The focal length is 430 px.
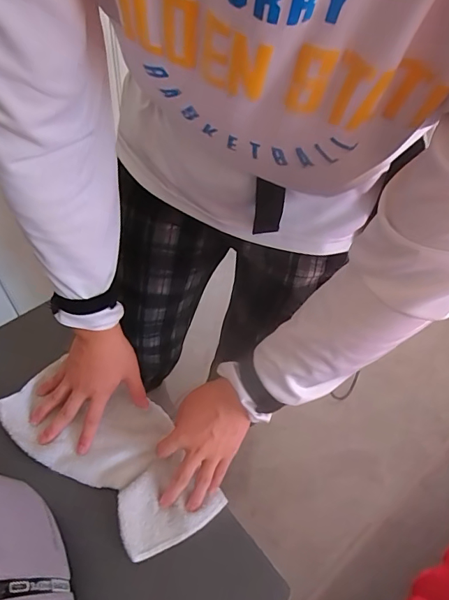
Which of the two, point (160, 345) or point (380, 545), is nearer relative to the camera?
point (160, 345)

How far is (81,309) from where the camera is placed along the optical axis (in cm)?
48.3

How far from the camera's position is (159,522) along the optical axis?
502 millimetres

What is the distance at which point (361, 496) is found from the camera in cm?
115.1

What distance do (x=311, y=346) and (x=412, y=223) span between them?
0.463 feet

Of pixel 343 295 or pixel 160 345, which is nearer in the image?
pixel 343 295

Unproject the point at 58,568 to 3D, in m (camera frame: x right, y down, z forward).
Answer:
(-0.163, 0.263, 0.412)

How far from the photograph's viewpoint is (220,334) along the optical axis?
91.9 centimetres

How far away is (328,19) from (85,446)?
510 mm

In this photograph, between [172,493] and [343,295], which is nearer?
[343,295]

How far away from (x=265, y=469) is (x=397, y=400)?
0.455 metres

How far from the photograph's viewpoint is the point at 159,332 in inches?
32.81

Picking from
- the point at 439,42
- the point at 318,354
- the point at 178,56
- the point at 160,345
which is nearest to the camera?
the point at 439,42

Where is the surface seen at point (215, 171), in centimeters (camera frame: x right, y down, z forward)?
(-1.1, -14.4, 49.2)

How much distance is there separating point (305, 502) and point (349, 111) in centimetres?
104.3

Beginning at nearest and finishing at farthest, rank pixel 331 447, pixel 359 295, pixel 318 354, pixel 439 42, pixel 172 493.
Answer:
pixel 439 42
pixel 359 295
pixel 318 354
pixel 172 493
pixel 331 447

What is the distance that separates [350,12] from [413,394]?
1.258 m

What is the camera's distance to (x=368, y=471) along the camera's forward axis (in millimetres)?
1192

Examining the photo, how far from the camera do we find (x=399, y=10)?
0.713ft

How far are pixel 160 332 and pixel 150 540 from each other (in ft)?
1.343

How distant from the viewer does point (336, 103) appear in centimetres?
27.7

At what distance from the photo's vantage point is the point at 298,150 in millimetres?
335

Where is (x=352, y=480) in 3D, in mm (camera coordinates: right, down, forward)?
(343, 486, 1167)
